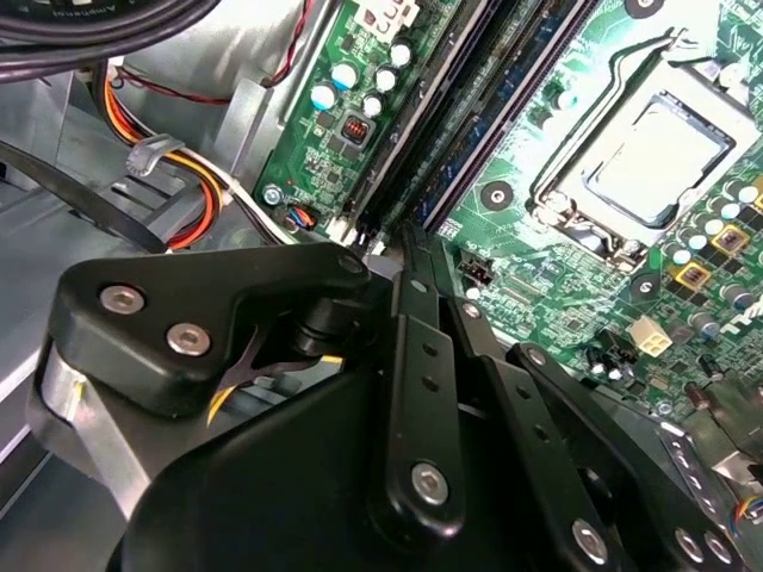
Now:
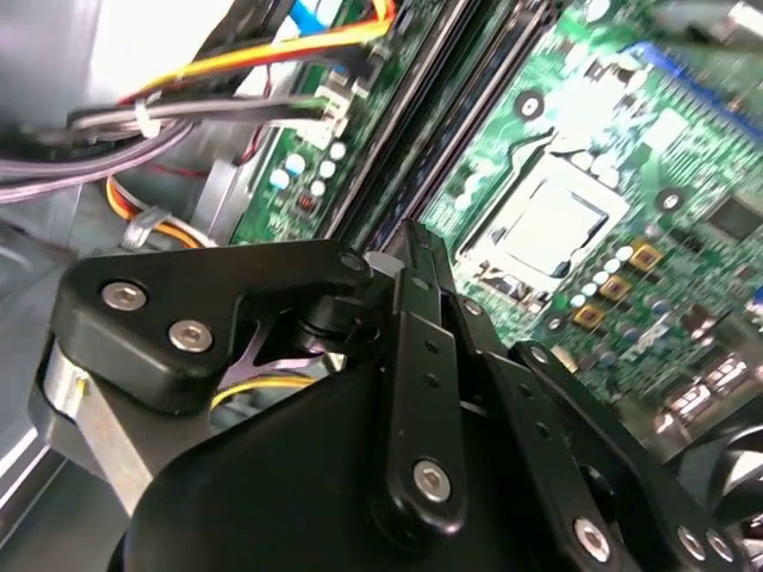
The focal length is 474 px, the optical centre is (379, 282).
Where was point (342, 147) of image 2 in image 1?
[407, 50]
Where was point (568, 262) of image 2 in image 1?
[675, 206]
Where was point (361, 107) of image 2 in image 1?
[429, 2]
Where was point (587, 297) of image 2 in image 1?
[693, 252]
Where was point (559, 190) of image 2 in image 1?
[674, 111]
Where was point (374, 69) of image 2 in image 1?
out of view
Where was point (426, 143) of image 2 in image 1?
[509, 50]
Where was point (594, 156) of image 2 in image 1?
[722, 66]
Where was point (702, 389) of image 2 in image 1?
out of view
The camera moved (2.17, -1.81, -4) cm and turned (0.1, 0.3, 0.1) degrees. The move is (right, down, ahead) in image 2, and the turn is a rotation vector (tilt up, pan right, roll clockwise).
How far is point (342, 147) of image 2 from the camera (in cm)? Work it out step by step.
Same point in image 1: (407, 50)
Lens distortion: small
Without the rotation = (407, 50) rotated by (-0.1, -0.3, -0.1) degrees = (404, 51)
Disparity in y = 51 - 147 = -96 px
Pixels from centre = 51 - 282 = -231 px
Depth = (focal length * move down - pixels from centre * move ahead) / disparity = (474 * (-1.81) - (-231) * (-4)) / (-96) = (-857.94 - 924) / (-96) = -1781.94 / (-96) = 18.6 cm
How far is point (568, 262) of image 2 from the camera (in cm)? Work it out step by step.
Same point in image 1: (675, 206)
Lens distortion: small
Without the rotation = (675, 206) rotated by (-0.1, -0.3, -0.1) degrees = (671, 207)
Disparity in x = 671 - 568 = 103 px
Pixels from centre = 671 - 379 = 292 px
Depth = (focal length * move right - pixels from centre * move ahead) / disparity = (474 * 2.17 - 292 * (-4)) / 103 = (1028.58 - (-1168)) / 103 = 2196.58 / 103 = 21.3 cm
